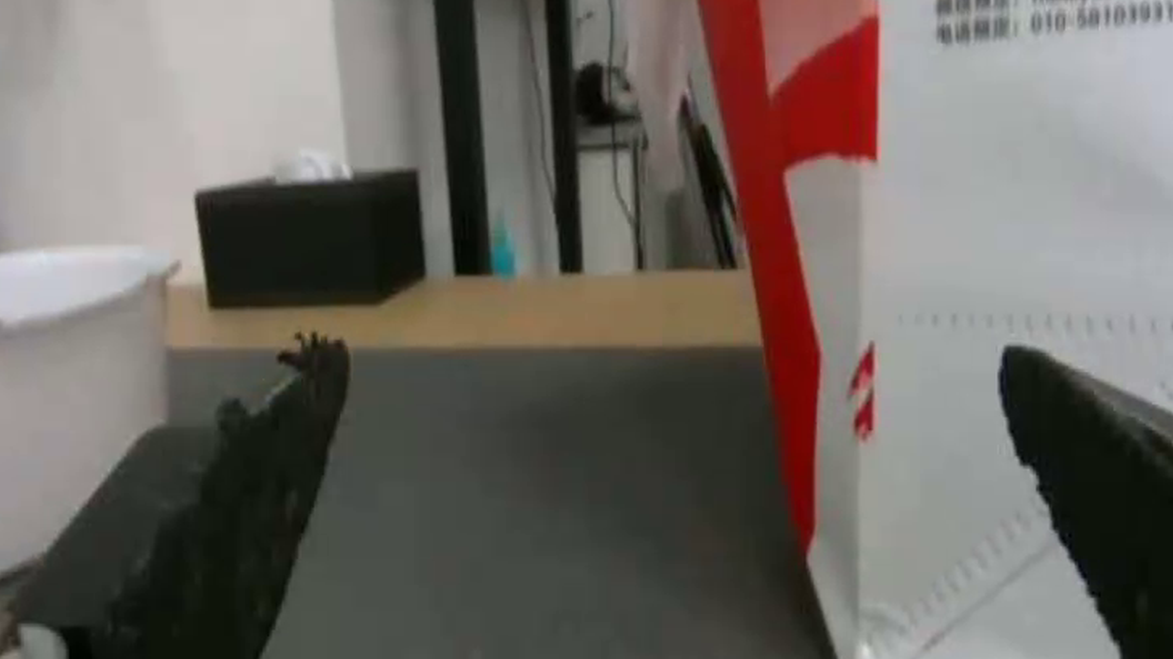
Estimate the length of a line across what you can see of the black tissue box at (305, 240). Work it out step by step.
Real size ~ 23.0 cm
Edge pixels: (201, 248), (422, 233)
Size in the image = sqrt((422 - 201)**2 + (248 - 233)**2) = 222 px
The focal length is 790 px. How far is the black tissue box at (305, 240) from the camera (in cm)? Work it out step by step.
Distance = focal length * real size / size in the image = 790 * 23.0 / 222 = 81.8 cm
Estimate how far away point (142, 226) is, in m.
0.99
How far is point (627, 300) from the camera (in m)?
0.75
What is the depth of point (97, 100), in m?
0.96
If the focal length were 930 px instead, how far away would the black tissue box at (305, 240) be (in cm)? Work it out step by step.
Distance = focal length * real size / size in the image = 930 * 23.0 / 222 = 96.4 cm
